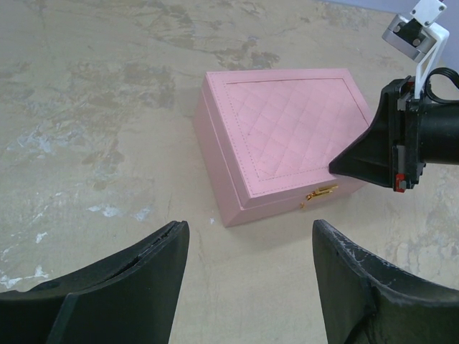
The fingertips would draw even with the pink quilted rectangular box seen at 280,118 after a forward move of 9.0 in.
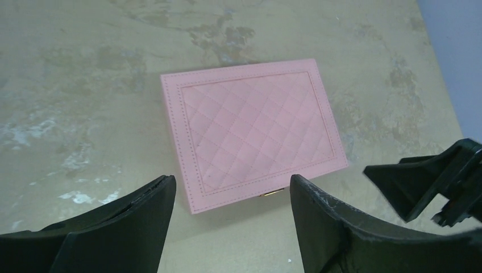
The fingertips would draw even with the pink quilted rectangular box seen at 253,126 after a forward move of 5.6 in.
